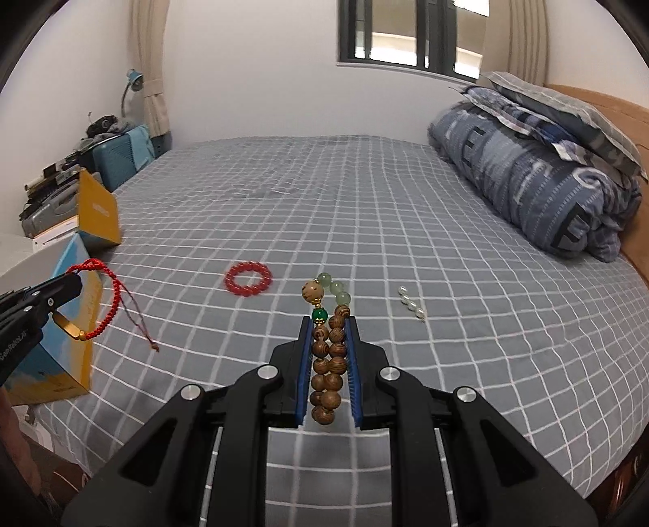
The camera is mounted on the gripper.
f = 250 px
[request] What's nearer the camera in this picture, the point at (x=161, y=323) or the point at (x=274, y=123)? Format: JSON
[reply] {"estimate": "point at (x=161, y=323)"}
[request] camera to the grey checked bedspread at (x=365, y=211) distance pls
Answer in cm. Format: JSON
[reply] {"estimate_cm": 58.2}
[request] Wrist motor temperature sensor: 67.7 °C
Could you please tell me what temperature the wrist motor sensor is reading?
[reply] The wrist motor temperature sensor reads 67.7 °C.
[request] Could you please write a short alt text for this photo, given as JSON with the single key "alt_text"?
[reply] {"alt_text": "A robot gripper holding a string of brown and green beads above a bed, with a red bracelet and other small items nearby."}
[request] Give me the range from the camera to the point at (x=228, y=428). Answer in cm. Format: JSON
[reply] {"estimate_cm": 4.9}
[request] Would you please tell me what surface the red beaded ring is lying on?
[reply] It is lying on a bed covered with a grey checked sheet.
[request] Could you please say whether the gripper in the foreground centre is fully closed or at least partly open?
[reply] The gripper is partly open, with the beads visible between its jaws.
